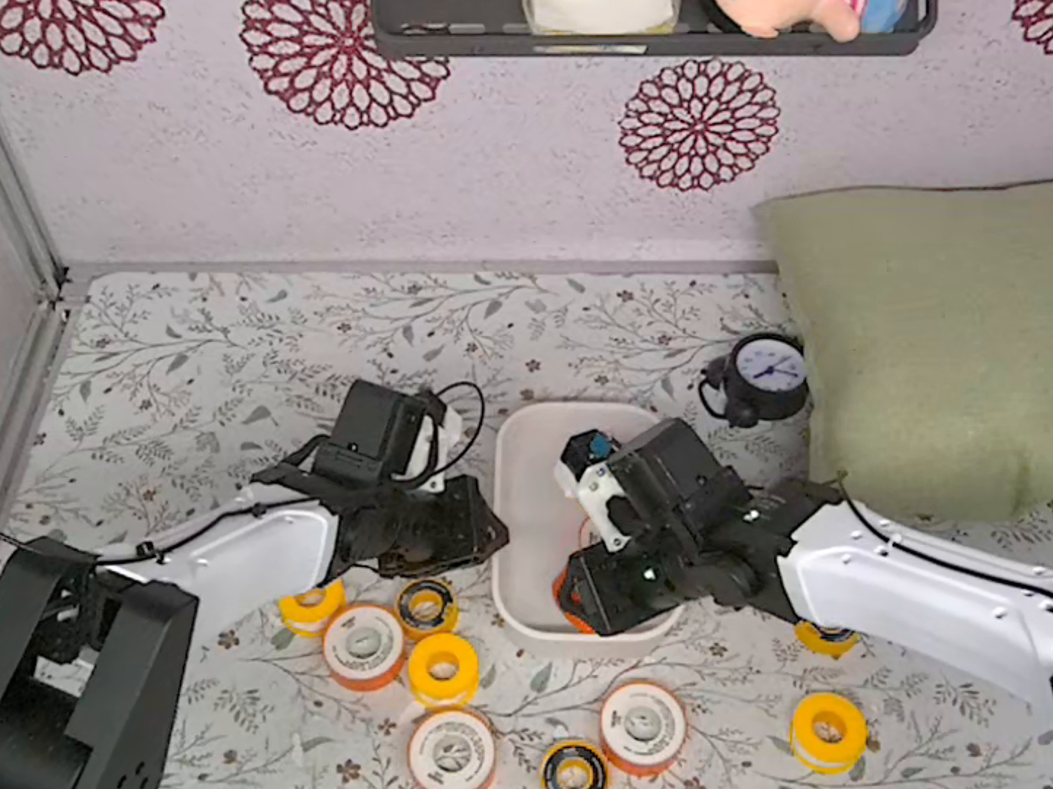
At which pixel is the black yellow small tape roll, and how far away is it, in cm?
(430, 608), 96.6 cm
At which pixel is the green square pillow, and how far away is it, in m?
(973, 347), 0.984 m
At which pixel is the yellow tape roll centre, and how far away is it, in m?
(460, 690), 0.911 m
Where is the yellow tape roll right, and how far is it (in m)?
(827, 734), 0.898 m
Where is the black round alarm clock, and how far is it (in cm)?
(766, 376), 111.3 cm
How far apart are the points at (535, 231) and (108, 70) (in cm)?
48.2
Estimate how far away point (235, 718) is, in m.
0.911
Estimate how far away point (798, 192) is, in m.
1.216
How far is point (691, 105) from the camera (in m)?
1.137
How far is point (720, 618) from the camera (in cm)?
96.7
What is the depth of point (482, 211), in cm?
123.1
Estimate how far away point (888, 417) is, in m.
0.962
